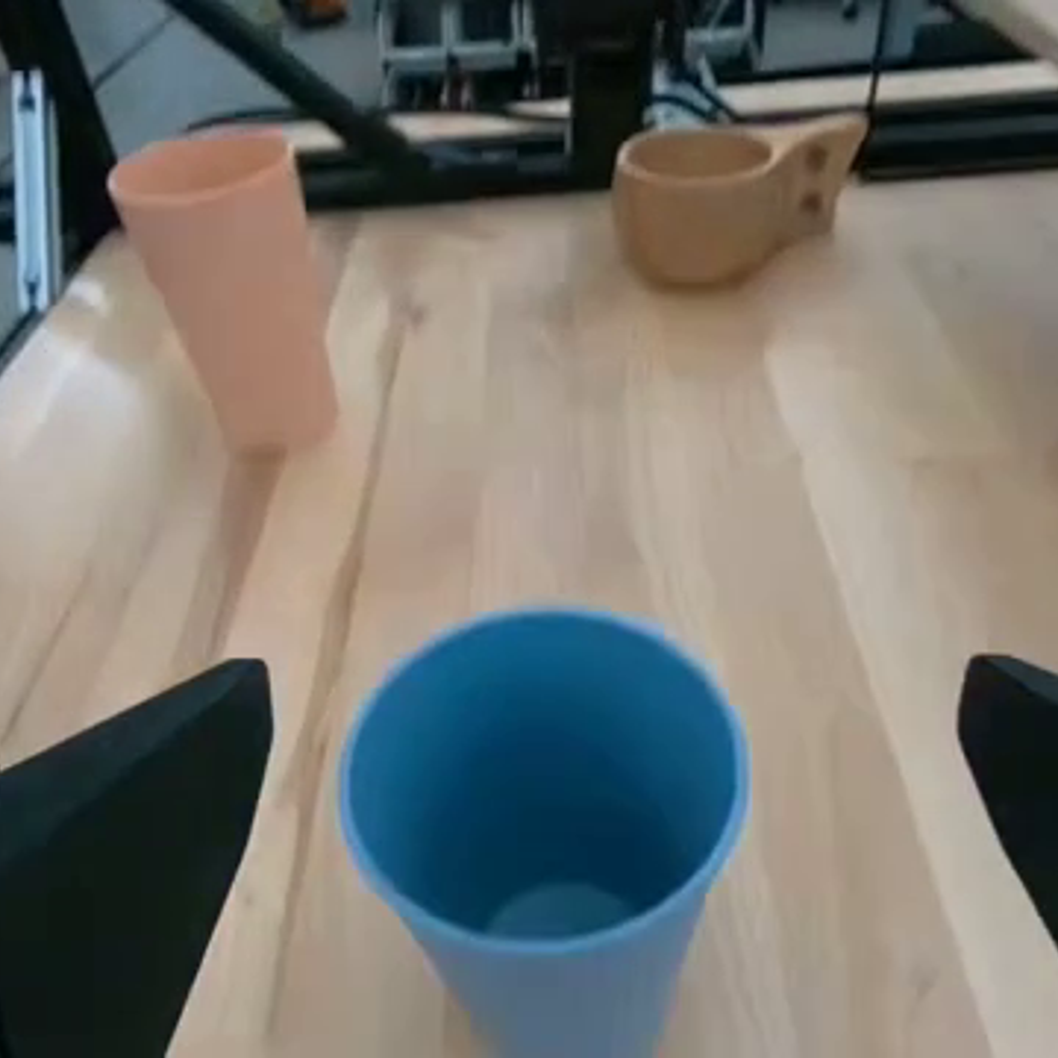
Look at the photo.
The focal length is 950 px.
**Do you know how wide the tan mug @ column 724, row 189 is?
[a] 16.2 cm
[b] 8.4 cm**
[b] 8.4 cm

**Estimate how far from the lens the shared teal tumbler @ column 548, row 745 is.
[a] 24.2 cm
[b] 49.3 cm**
[a] 24.2 cm

